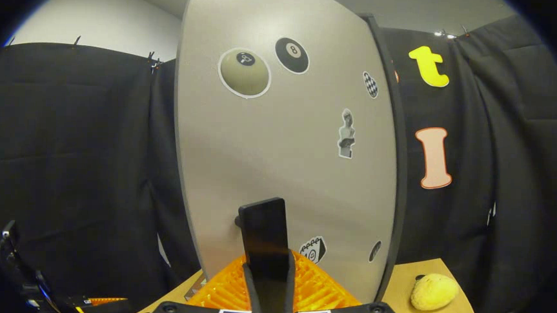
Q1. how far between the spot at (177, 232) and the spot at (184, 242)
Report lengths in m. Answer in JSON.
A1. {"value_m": 0.052}

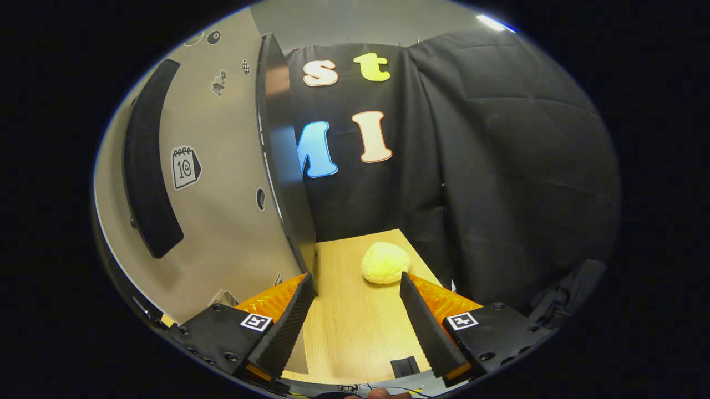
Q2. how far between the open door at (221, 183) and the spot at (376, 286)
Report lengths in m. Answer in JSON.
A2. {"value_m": 0.552}

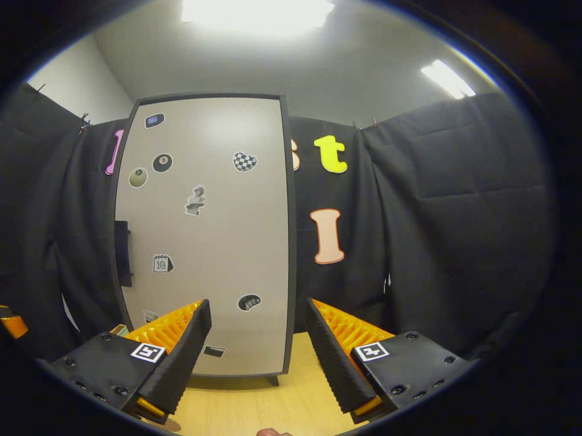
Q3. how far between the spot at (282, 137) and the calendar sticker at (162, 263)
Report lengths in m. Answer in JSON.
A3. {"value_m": 0.375}

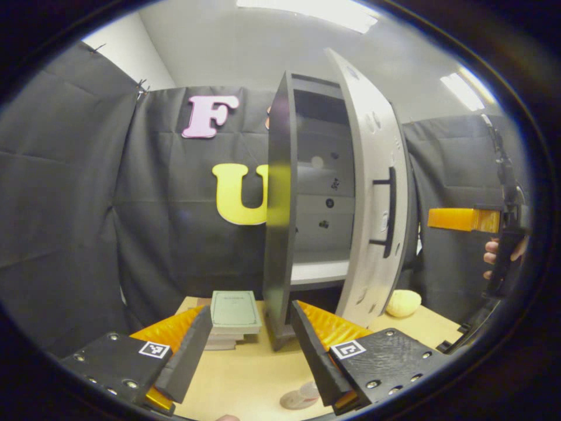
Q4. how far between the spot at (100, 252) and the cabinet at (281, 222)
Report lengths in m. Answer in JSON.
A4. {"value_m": 0.773}

